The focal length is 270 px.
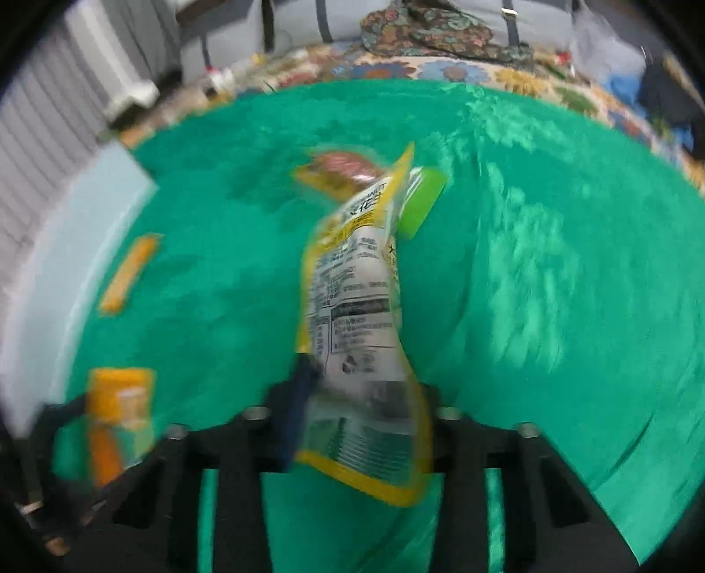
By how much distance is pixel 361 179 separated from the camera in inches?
6.70

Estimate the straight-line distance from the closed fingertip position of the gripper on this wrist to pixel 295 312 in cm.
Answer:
5.0

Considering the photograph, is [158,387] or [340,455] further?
[158,387]

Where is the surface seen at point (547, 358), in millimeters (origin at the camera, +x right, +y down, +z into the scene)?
(107, 36, 115)

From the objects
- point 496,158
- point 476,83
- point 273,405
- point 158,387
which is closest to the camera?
point 273,405

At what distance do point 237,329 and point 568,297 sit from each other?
0.208 m

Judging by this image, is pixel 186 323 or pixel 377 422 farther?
pixel 186 323

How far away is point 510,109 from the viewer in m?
0.218

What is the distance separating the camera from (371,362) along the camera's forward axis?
95 mm

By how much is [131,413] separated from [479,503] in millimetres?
234

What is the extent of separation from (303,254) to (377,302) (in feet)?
0.304

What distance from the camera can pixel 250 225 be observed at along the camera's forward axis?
7.97 inches

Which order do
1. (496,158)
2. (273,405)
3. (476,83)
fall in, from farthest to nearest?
(476,83)
(496,158)
(273,405)

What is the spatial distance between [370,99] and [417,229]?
0.696 feet

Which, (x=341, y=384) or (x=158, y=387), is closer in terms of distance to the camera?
(x=341, y=384)

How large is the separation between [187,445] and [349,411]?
6.0 centimetres

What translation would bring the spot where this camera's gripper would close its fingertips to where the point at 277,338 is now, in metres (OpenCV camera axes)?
(-0.043, -0.009, 0.025)

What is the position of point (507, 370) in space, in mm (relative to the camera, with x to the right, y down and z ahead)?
(81, 41, 119)

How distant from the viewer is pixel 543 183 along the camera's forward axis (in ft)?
0.540

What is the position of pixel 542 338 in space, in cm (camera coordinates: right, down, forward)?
(10.6, 2.6, 12.1)

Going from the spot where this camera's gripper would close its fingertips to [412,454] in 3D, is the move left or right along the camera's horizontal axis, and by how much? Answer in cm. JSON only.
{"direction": "right", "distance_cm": 2.0}

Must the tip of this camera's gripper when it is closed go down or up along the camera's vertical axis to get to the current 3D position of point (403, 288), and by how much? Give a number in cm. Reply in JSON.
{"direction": "up", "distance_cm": 3.8}

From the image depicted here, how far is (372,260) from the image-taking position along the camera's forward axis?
10.4cm

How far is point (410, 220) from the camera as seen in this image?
0.165 m

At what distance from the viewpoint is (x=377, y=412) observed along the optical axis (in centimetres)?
8.9

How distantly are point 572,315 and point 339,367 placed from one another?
13.8cm

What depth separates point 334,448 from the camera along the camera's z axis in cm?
9.5
